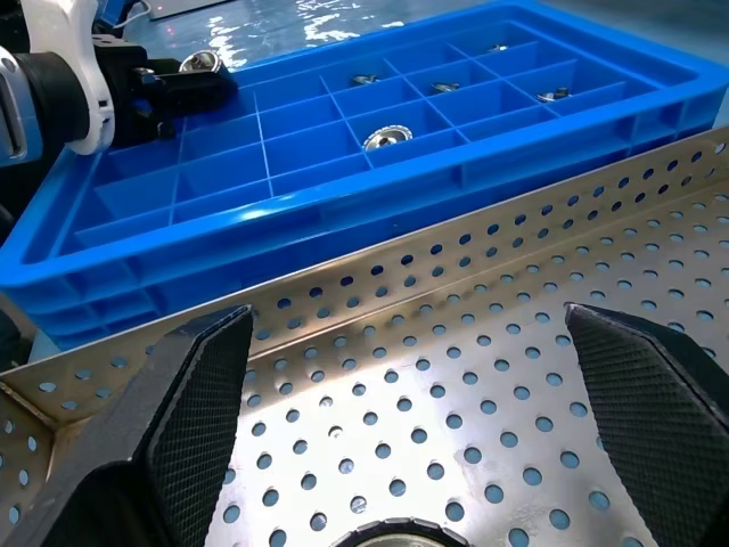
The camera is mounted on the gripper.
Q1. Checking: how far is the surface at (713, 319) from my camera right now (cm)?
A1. It's about 18.6 centimetres away.

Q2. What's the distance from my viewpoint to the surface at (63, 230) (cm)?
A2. I'd estimate 24.1 centimetres.

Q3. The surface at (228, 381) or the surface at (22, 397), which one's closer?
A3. Closer: the surface at (228, 381)

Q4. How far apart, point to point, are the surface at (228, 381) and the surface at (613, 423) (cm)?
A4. Around 7.2 centimetres.

